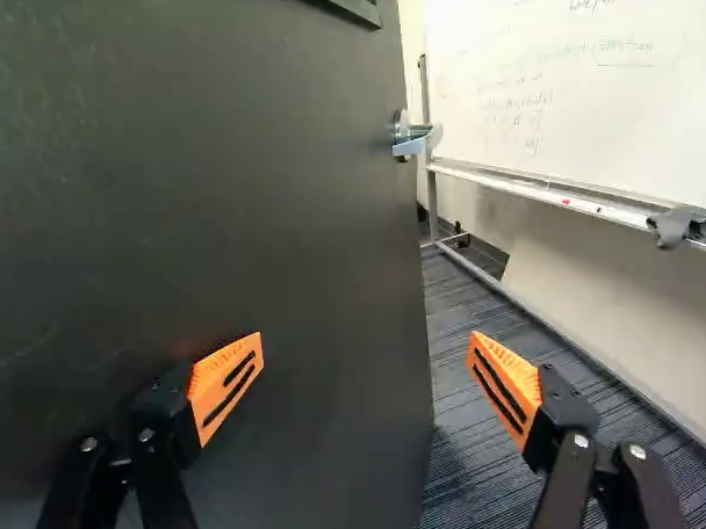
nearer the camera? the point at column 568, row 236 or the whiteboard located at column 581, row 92 whiteboard located at column 581, row 92
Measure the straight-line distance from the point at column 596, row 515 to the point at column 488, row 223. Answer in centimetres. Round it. 152
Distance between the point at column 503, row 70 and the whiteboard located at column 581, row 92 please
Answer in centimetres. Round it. 36
